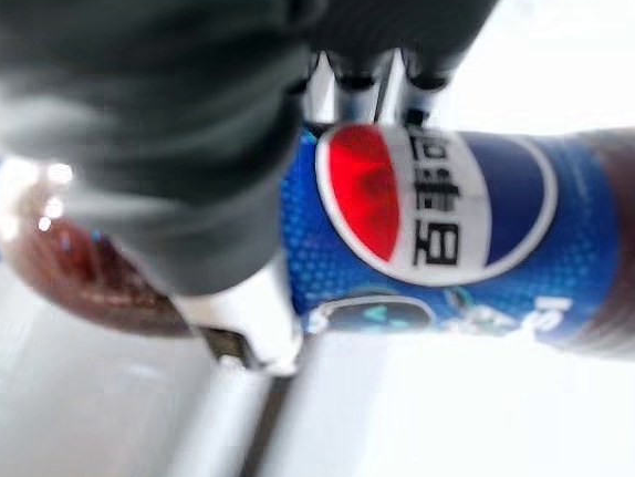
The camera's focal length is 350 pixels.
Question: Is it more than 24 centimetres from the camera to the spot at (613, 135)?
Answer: No

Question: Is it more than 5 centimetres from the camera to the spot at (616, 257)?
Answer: Yes

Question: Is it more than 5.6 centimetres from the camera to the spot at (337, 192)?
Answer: Yes

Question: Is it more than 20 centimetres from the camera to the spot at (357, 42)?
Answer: No

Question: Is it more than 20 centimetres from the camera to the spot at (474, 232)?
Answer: No

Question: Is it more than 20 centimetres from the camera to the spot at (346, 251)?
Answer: No

